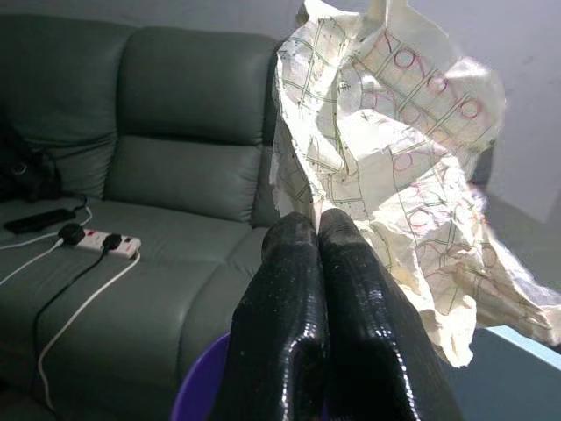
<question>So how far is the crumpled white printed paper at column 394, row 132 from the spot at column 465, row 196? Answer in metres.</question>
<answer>0.041</answer>
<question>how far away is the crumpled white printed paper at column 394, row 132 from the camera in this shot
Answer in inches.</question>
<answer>6.2</answer>
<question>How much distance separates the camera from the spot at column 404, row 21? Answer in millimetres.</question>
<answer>144</answer>
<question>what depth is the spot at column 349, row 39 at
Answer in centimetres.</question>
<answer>14.2</answer>
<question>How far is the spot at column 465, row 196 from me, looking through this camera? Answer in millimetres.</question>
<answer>151</answer>
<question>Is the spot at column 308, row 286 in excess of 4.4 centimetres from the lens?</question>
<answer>yes</answer>
